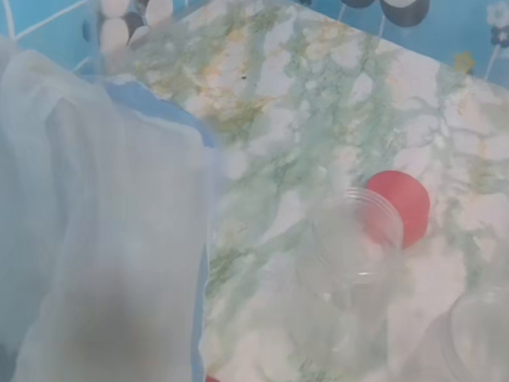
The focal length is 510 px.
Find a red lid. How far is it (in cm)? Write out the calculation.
Position in the image: (393, 184)
Edge pixels: (385, 171), (424, 233)
Size in pixels = √((424 - 385)² + (233 - 171)²) = 73 px
Real size ≈ 7.4 cm
Depth = focal length × real size / size in pixels = 510 × 7.4 / 73 = 51.7 cm
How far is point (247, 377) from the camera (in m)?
0.392
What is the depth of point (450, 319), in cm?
43.8
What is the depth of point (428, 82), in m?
0.658
